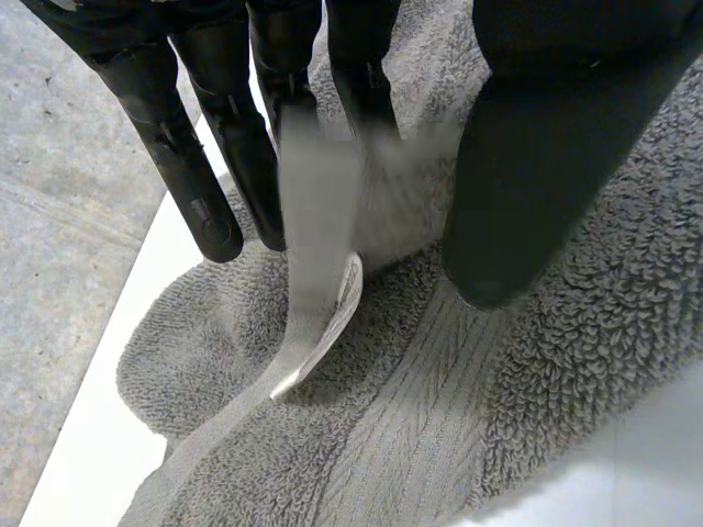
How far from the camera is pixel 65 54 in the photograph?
51.7cm

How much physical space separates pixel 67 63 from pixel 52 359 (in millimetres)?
353

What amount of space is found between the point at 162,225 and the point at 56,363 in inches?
7.58

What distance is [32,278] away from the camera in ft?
1.547

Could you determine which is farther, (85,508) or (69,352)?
(69,352)

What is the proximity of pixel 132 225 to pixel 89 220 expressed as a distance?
0.048 m

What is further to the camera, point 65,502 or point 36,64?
point 36,64

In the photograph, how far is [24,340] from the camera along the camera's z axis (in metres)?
0.461

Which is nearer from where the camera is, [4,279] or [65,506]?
[65,506]

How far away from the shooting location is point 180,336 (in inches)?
9.03

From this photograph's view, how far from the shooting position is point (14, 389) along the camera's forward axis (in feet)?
1.482

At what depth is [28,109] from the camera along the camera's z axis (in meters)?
0.485

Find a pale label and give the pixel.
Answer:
[325,309]

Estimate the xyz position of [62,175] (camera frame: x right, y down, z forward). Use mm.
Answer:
(-341, -108, 501)

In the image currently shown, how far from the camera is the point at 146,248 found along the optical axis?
1.721 ft

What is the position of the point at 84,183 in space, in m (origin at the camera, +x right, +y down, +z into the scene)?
(-0.324, -0.101, 0.516)

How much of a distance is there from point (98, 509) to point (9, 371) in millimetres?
234

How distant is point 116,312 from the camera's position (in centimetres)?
50.5
